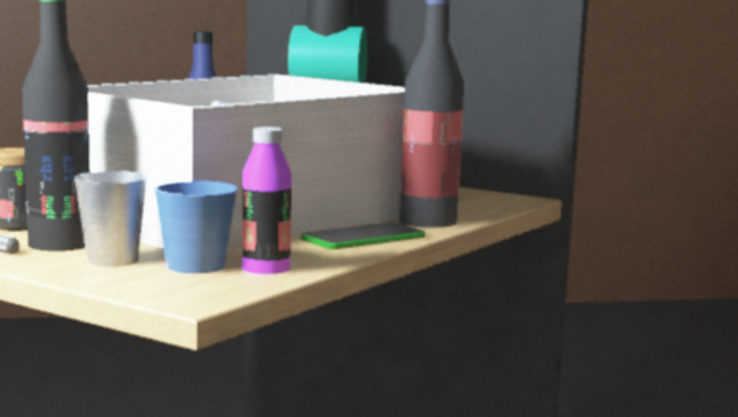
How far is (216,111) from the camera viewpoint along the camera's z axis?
134.3 centimetres

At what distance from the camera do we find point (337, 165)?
150.0 cm

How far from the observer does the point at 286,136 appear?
142.7 centimetres

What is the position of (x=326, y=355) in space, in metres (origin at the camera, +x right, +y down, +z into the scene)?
(-0.074, 0.255, 2.051)

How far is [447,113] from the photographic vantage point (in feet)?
4.995

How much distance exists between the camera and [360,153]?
152.8cm

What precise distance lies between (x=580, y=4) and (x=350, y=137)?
431mm

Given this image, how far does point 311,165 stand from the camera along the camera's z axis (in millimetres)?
1467

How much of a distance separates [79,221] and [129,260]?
0.104m

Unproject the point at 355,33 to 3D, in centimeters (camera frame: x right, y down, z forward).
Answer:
(-2.2, -26.6, 181.0)

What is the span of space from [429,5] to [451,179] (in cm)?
22.3

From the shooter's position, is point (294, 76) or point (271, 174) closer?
point (271, 174)

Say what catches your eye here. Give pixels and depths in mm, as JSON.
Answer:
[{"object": "bottle", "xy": [432, 126], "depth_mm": 1522}, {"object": "cup", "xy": [111, 216], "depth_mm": 1265}, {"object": "phone", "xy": [363, 235], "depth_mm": 1447}]

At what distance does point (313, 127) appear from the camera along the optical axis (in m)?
1.459

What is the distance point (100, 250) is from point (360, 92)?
530 millimetres

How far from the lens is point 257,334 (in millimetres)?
2130
